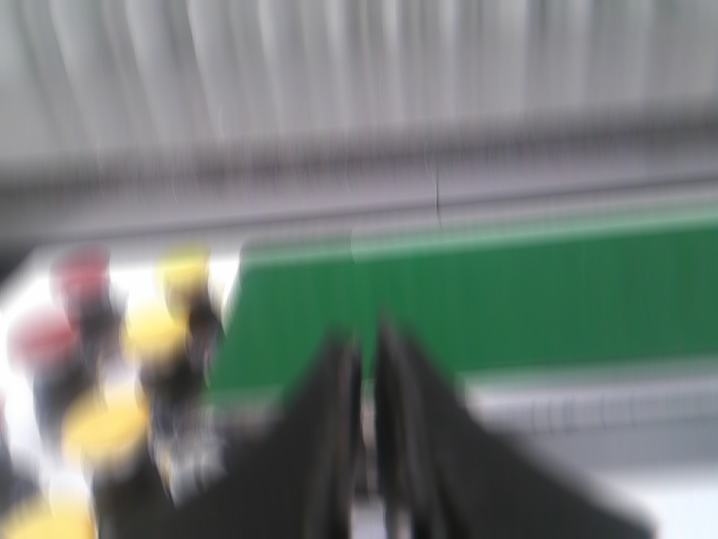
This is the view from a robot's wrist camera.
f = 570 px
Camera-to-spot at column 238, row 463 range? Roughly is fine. around 7 cm
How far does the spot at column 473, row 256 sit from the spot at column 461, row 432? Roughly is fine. around 31 cm
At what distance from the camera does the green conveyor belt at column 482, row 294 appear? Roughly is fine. around 34 cm
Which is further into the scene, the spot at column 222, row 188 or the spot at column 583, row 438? the spot at column 222, row 188
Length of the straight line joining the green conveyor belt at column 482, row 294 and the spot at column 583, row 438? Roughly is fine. around 9 cm
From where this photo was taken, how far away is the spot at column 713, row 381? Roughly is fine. around 27 cm
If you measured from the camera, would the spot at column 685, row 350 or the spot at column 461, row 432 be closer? the spot at column 461, row 432
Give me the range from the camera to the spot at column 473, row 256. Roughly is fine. around 38 cm
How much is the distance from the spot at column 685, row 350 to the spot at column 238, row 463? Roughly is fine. around 27 cm
